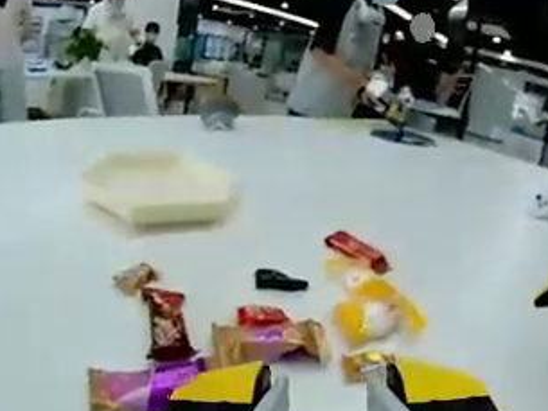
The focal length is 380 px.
Euclidean distance the shallow cream container at (159, 187) to point (523, 293):
50 cm
Euclidean distance point (202, 359) to the wrapped snacks at (259, 338):
4 cm
Euclidean distance point (362, 4) to point (182, 392):
156 cm
Euclidean distance point (279, 157) to point (121, 347):
64 cm
farther item, the shallow cream container at (159, 187) vs the wrapped snacks at (259, 338):
the shallow cream container
